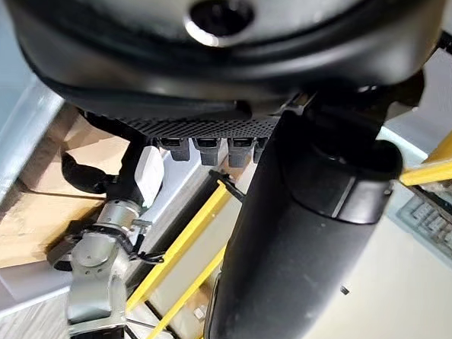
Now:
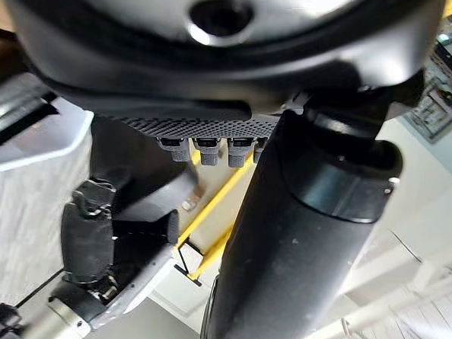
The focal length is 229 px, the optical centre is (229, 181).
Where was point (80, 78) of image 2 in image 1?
on the gripper
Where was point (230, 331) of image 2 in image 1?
on the gripper
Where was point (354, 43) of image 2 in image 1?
on the gripper
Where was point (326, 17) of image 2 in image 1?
on the gripper
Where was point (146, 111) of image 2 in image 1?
on the gripper
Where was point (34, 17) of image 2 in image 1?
on the gripper
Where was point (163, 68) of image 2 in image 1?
on the gripper
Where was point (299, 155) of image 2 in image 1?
on the gripper
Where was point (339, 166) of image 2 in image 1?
on the gripper
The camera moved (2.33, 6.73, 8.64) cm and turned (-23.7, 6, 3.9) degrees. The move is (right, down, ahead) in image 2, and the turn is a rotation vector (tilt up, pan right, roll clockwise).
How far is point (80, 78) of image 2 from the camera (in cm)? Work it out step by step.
In image 1: it moves with the camera, so can't triangulate
Estimated depth ≈ 5.3 cm
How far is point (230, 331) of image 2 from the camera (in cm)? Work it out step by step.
In image 1: it moves with the camera, so can't triangulate
Estimated depth ≈ 9.2 cm
